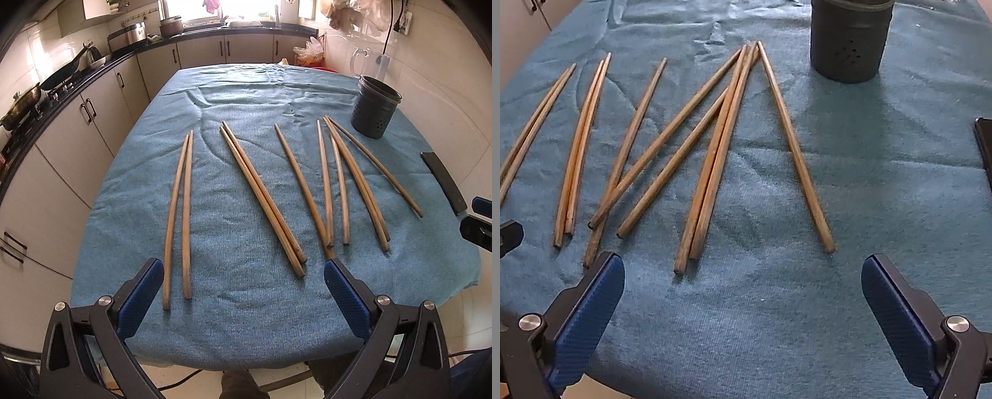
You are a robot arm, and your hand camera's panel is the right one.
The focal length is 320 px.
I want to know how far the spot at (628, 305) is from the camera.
Approx. 20.4 cm

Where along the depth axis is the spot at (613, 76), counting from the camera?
Approx. 32.7 cm

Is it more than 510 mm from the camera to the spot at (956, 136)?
No

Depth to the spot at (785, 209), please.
Approx. 23.3 cm

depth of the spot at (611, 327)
Approx. 19.5 cm

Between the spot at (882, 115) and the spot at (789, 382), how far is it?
Approx. 23.2 cm

